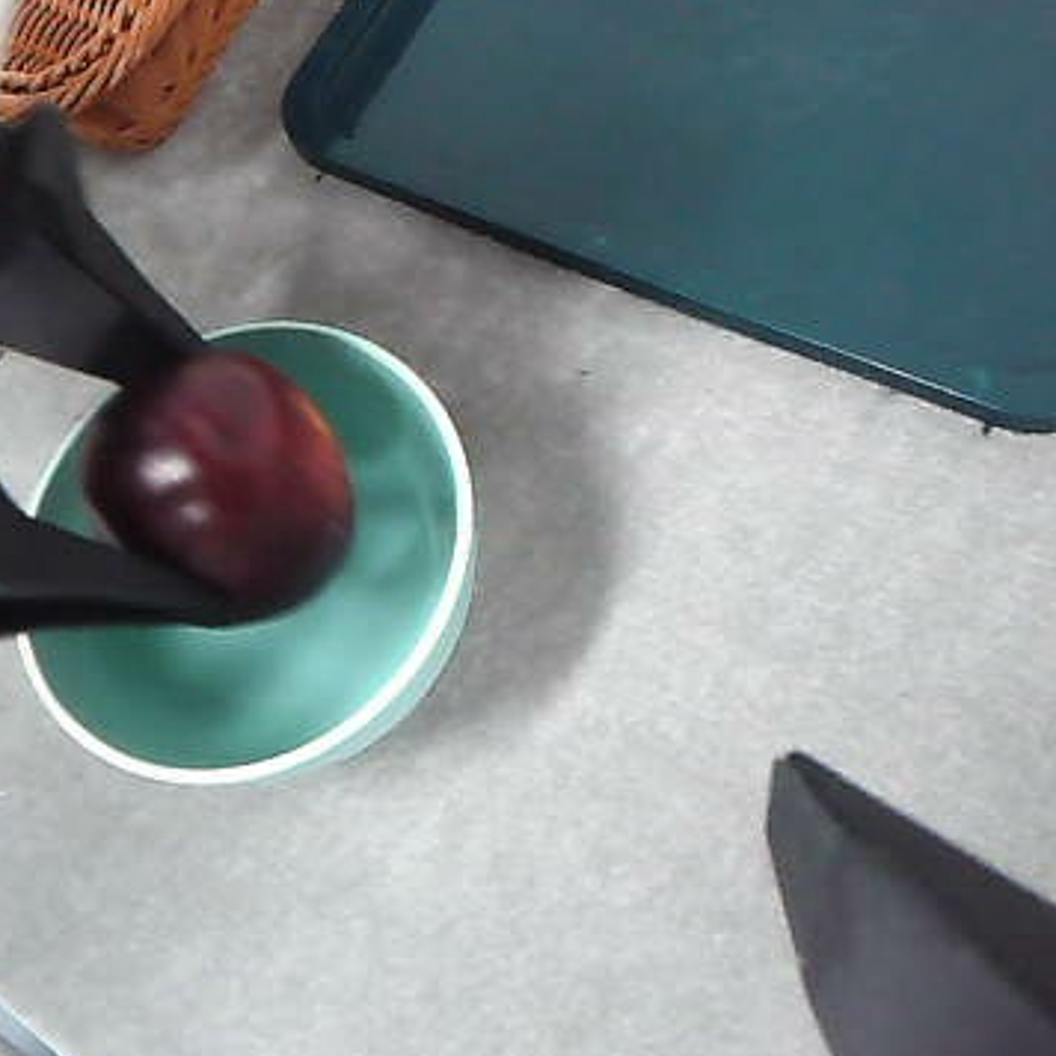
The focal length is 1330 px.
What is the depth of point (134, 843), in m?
0.359
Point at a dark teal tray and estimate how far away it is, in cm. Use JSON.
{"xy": [820, 69], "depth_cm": 38.6}
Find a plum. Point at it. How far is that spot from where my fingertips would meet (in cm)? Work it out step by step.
Where the fingertips would meet: pixel (378, 800), depth ~ 12.3 cm
Plum: pixel (232, 476), depth ~ 28.7 cm
Ahead = object depth - fingertip depth = 28.7 - 12.3 = 16.4 cm
Right of the fingertips ~ -3.0 cm
Down from the fingertips ~ -3.0 cm
Distance = sqrt(ahead**2 + right**2 + down**2) = sqrt(16.4**2 + (-3.0)**2 + (-3.0)**2) = 16.9 cm
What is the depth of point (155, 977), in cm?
34.2
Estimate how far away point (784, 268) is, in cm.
36.3
